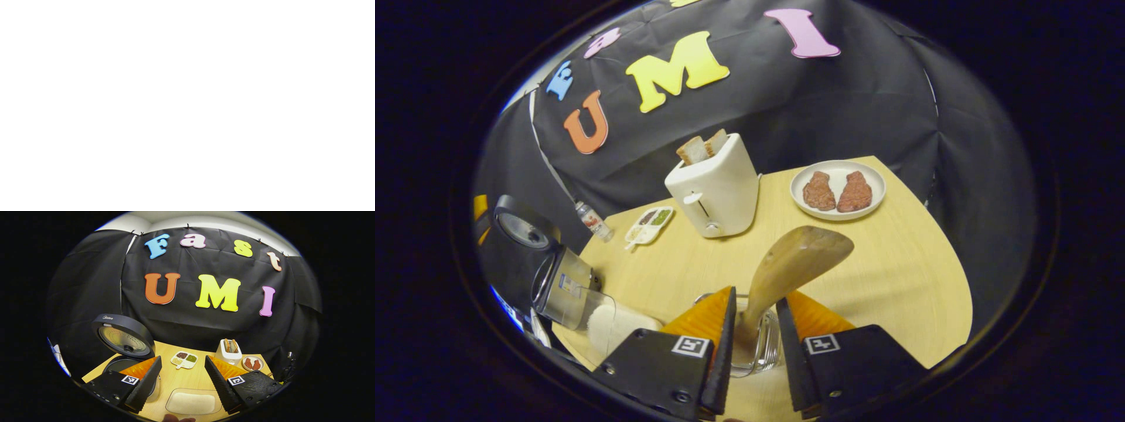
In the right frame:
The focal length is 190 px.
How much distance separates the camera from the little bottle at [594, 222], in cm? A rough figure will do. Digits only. 50
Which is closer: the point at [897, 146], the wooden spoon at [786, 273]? wooden spoon at [786, 273]
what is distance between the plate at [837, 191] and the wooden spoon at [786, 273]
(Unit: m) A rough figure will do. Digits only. 0.34
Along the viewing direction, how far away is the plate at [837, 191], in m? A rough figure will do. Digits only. 0.36
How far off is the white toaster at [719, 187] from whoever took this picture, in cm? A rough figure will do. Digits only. 30
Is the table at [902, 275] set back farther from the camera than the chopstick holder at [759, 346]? yes
